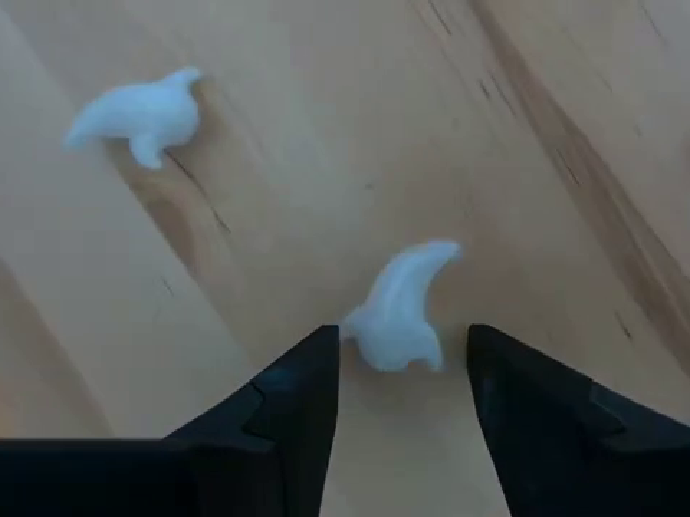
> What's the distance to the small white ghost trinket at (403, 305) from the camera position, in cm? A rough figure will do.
Somewhere near 10 cm.
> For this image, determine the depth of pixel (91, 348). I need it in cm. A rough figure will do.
That's 12 cm.
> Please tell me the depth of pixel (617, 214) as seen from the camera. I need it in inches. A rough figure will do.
The camera is 4 in from pixel (617, 214).
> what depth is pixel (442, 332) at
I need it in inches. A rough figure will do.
Depth: 4 in.
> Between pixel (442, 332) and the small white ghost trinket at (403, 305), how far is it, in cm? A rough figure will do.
approx 1 cm
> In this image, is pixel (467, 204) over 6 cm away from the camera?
yes
